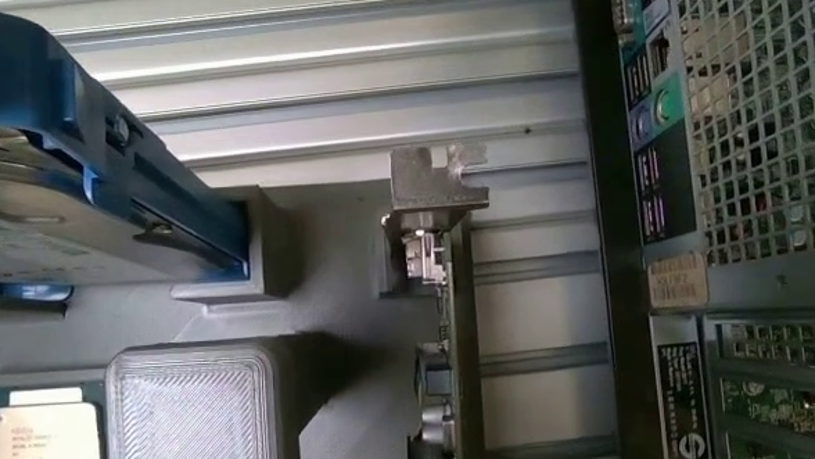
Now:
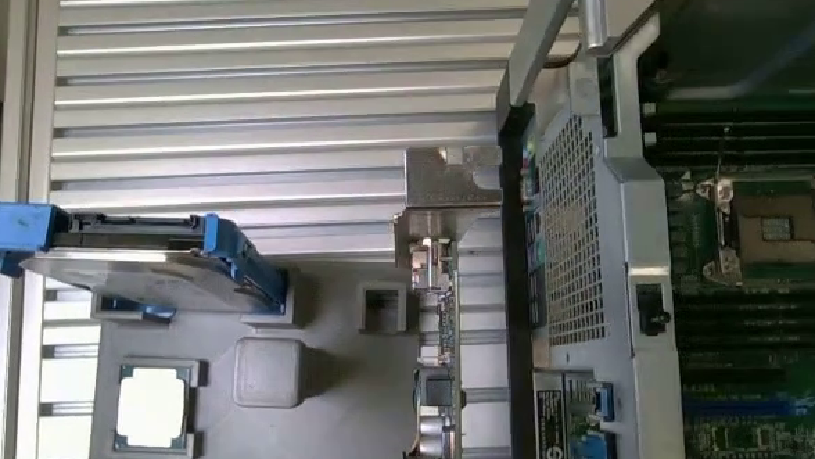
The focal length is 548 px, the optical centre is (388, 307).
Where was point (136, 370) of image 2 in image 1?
[14, 395]
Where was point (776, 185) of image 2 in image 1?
out of view
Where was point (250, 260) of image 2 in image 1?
[144, 164]
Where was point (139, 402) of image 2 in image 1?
[25, 447]
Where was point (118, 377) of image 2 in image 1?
out of view
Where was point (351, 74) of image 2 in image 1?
out of view
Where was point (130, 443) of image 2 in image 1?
out of view
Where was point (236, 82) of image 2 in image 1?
out of view
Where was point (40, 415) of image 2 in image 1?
out of view
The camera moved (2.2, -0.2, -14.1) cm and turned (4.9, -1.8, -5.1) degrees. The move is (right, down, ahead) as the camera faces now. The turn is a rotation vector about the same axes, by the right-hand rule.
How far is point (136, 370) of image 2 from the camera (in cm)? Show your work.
In image 1: (14, 395)
Lens distortion: small
Corrected for the turn = (14, 395) rotated by (-4.9, 1.8, 5.1) degrees = (25, 408)
Disparity in x = 25 - 136 = -111 px
Pixels from centre = 25 - 388 = -363 px
Depth = (focal length * move right - pixels from centre * move ahead) / disparity = (548 * 2.2 - (-363) * (-14.1)) / (-111) = (1205.6 - 5118.3) / (-111) = -3912.7 / (-111) = 35.2 cm
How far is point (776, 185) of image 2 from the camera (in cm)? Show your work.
In image 1: out of view, so can't triangulate
Estimated depth: about 35.8 cm
